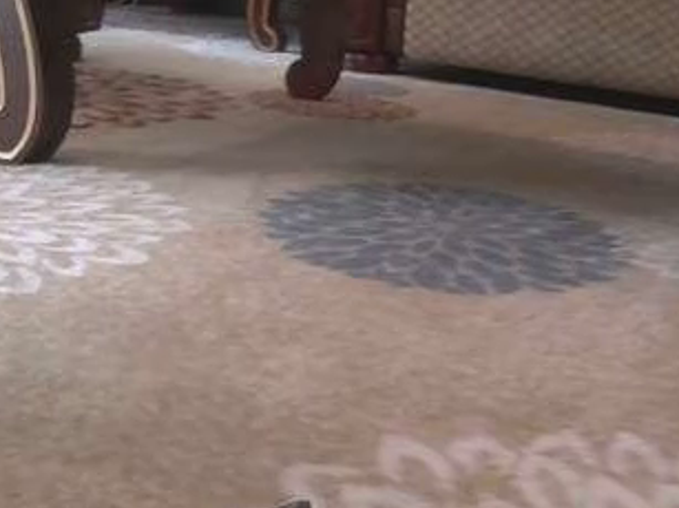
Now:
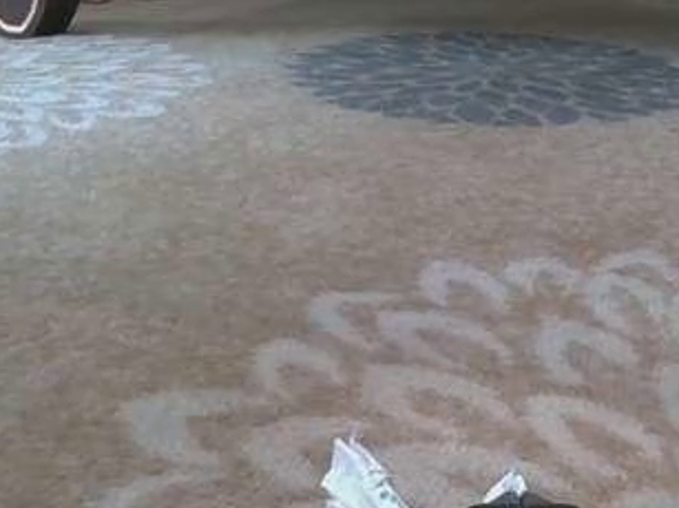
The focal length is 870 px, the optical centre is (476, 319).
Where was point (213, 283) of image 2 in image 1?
[199, 450]
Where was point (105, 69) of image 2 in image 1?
[90, 207]
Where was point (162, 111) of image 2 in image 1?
[146, 259]
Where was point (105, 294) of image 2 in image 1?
[105, 457]
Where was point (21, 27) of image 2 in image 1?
[9, 154]
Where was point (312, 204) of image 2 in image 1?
[284, 370]
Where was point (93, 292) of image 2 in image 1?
[95, 455]
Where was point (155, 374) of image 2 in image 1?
out of view
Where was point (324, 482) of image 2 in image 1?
out of view
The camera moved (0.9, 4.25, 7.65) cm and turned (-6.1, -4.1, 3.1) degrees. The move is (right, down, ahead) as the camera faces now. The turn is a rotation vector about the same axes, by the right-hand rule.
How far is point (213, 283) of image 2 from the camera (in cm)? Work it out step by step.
Same point in image 1: (199, 450)
Lens distortion: small
Corrected for the turn = (199, 450) rotated by (6.1, 4.1, -3.1) degrees = (274, 367)
Parallax in y = 367 − 283 = 84 px
Pixels from centre = 367 − 319 = 48 px
Depth = (focal length × move down − pixels from centre × move ahead) ÷ parallax = (870 × 4.25 − 48 × 7.65) ÷ 84 = (3697.5 − 367.2) ÷ 84 = 3330.3 ÷ 84 = 39.6 cm
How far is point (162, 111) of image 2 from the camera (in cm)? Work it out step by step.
Same point in image 1: (146, 259)
Lens distortion: small
Corrected for the turn = (146, 259) rotated by (6.1, 4.1, -3.1) degrees = (207, 184)
Parallax in y = 184 − 111 = 73 px
Pixels from centre = 184 − 319 = -135 px
Depth = (focal length × move down − pixels from centre × move ahead) ÷ parallax = (870 × 4.25 − (-135) × 7.65) ÷ 73 = (3697.5 − (-1032.75)) ÷ 73 = 4730.25 ÷ 73 = 64.8 cm
